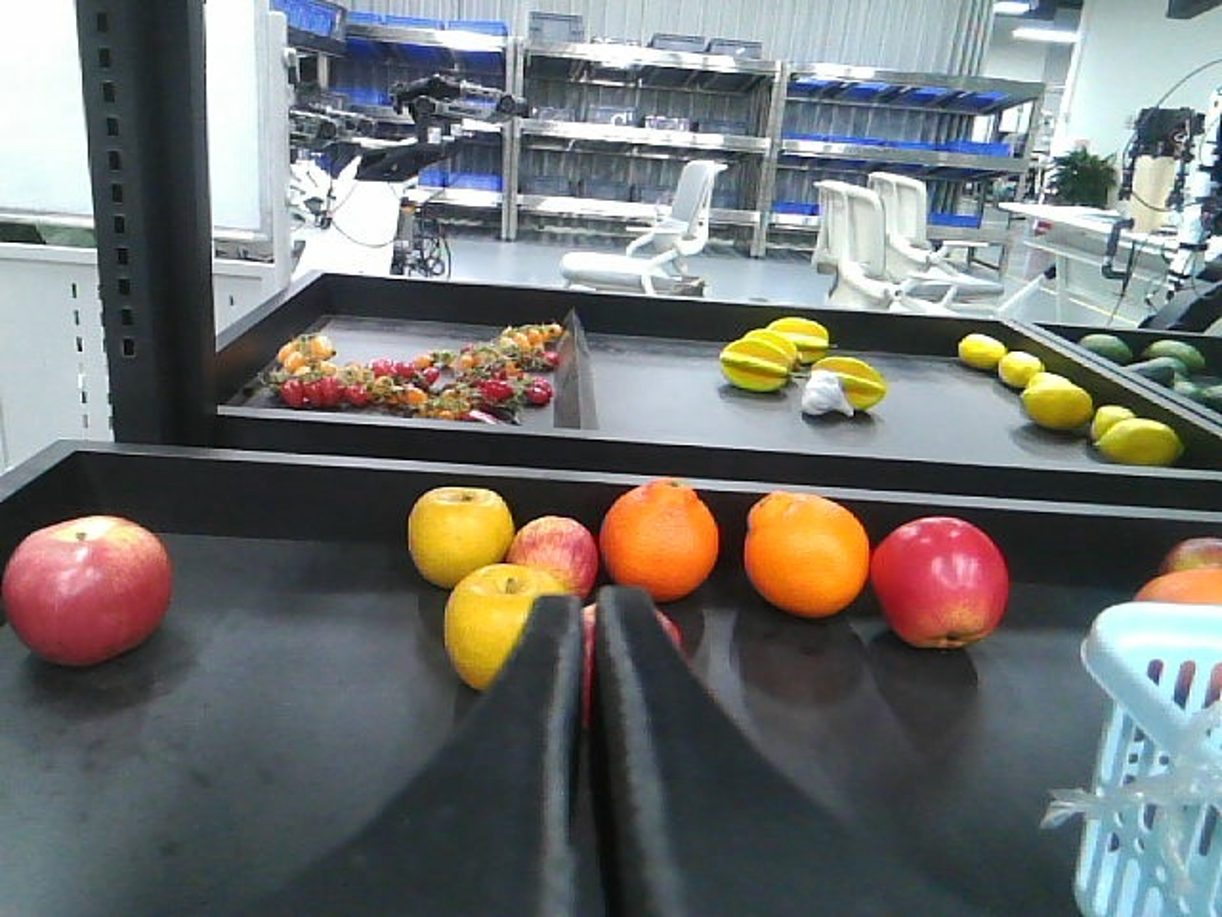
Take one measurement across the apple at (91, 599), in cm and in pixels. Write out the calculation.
Actual span ≈ 8.6 cm
Opposite edges: (72, 521), (106, 658)
Span in pixels = √((106 − 72)² + (658 − 521)²) = 141 px
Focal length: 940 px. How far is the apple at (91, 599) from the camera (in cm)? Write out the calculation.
Depth = focal length × actual span ÷ span in pixels = 940 × 8.6 ÷ 141 = 57.3 cm
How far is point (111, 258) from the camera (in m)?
0.744
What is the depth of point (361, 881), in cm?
6.3
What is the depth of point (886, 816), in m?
0.521
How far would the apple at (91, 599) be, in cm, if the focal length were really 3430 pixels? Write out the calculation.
Depth = focal length × actual span ÷ span in pixels = 3430 × 8.6 ÷ 141 = 209.2 cm
